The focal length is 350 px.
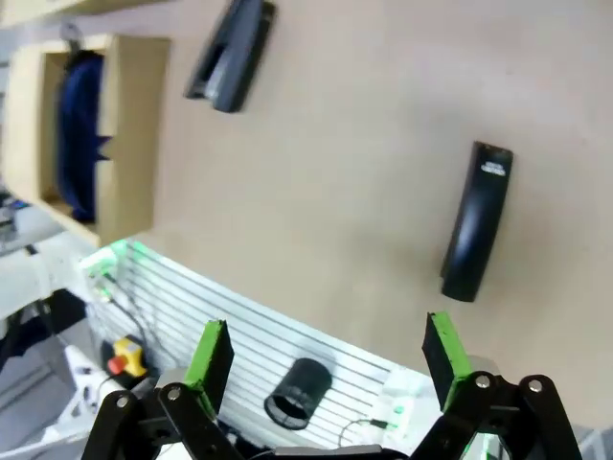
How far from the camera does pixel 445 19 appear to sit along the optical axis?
0.730ft

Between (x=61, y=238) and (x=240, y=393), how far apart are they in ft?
1.67

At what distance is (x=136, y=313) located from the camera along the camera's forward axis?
2.431ft

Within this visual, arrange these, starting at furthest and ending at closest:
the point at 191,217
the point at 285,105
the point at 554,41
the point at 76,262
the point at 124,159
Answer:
1. the point at 76,262
2. the point at 191,217
3. the point at 124,159
4. the point at 285,105
5. the point at 554,41

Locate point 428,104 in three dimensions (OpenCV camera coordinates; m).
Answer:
(0.097, -0.105, 0.252)

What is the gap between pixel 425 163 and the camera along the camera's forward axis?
0.881ft

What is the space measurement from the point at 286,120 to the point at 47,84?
357mm

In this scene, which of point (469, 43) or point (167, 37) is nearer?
point (469, 43)

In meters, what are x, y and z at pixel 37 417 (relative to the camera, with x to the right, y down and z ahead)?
(-2.583, 1.724, 2.303)

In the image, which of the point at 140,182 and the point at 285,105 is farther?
the point at 140,182

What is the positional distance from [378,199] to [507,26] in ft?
0.61

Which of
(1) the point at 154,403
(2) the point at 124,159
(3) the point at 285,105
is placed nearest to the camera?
(1) the point at 154,403

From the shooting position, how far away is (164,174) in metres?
0.39

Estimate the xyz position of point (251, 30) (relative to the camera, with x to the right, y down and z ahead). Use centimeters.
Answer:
(-4.8, -18.0, 26.3)

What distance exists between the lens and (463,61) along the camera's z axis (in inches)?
9.04

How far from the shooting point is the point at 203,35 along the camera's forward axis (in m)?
0.31

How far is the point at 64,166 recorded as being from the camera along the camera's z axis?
34.4 centimetres

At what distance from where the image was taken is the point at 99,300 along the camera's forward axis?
0.71 m

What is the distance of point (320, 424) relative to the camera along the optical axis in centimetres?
61.6

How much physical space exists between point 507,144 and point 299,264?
224 millimetres

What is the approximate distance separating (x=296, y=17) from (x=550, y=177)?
255 mm

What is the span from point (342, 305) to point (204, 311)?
1.264 ft

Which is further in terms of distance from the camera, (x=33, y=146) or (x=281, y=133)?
(x=33, y=146)
